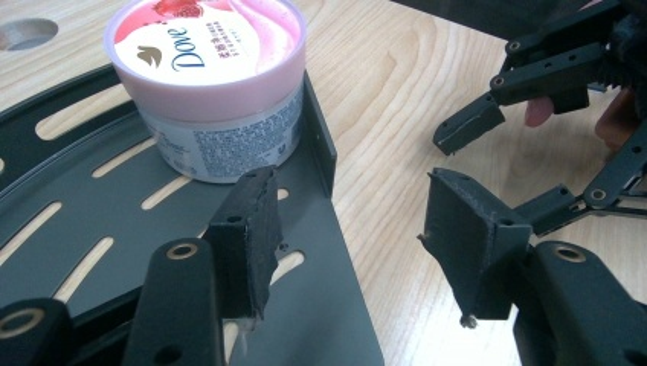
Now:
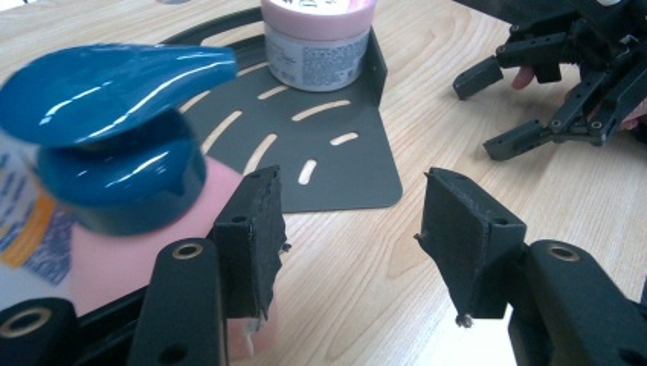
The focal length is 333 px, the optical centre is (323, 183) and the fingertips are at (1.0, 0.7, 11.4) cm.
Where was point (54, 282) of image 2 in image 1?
out of view
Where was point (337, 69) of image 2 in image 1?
[260, 151]
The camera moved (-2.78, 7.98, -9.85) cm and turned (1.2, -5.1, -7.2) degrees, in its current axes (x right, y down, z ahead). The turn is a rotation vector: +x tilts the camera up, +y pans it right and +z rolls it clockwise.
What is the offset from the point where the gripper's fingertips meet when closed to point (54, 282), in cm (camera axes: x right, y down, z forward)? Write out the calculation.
Match in image 1: out of view, so can't triangulate
Depth ≈ 10.1 cm
Right of the camera ≈ -8.3 cm
Down from the camera ≈ 3.1 cm
Offset = (right, down, depth) − fingertips = (-8.3, 3.1, 10.1) − (1.0, 0.7, 11.4) = (-9.3, 2.4, -1.3) cm
Between the fingers? no
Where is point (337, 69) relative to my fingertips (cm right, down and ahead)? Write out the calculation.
Match in image 1: (260, 151)
Lens distortion: small
Without the rotation = (260, 151) rotated by (-1.2, 5.1, 7.2) degrees = (294, 153)
Disparity in y = 153 − 69 = 84 px
Pixels from centre = 153 − 183 = -30 px
Depth = (focal length × move down − pixels from centre × move ahead) ÷ disparity = (333 × 7.98 − (-30) × (-9.85)) ÷ 84 = (2657.34 − 295.5) ÷ 84 = 2361.84 ÷ 84 = 28.1 cm
Right of the camera = (x − centre x) × depth ÷ focal length = (337 − 323) × 28.1 ÷ 333 = 1.2 cm
Down from the camera = (y − centre y) × depth ÷ focal length = (69 − 183) × 28.1 ÷ 333 = -9.6 cm
Offset = (right, down, depth) − fingertips = (1.2, -9.6, 28.1) − (1.0, 0.7, 11.4) = (0.2, -10.3, 16.7) cm
Between the fingers? no
